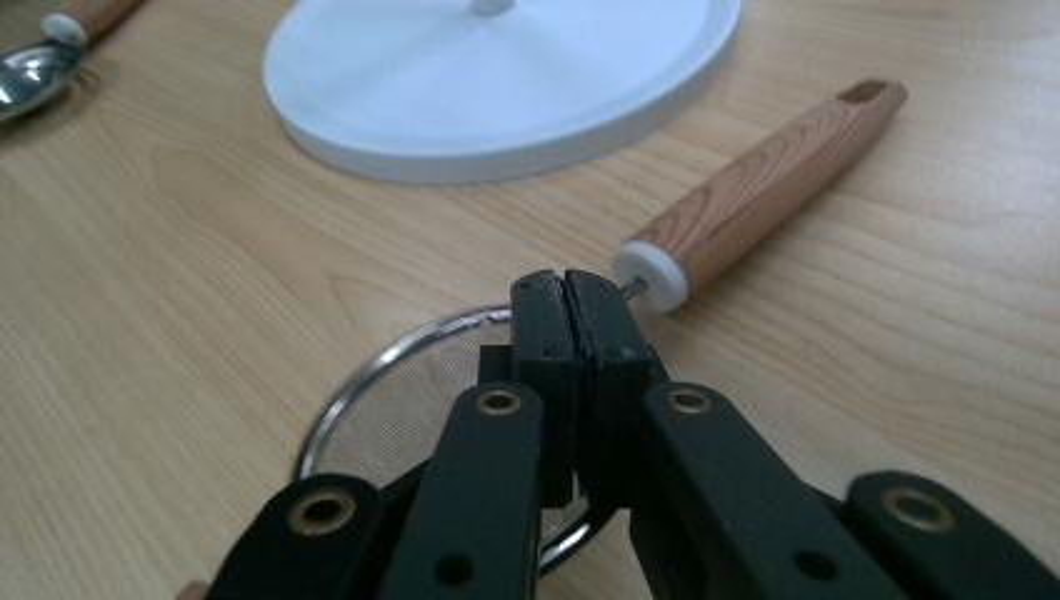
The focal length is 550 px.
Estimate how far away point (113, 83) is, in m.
0.27
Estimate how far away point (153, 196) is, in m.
0.21
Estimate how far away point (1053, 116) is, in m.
0.17
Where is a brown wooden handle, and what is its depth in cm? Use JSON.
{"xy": [731, 211], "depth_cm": 13.4}
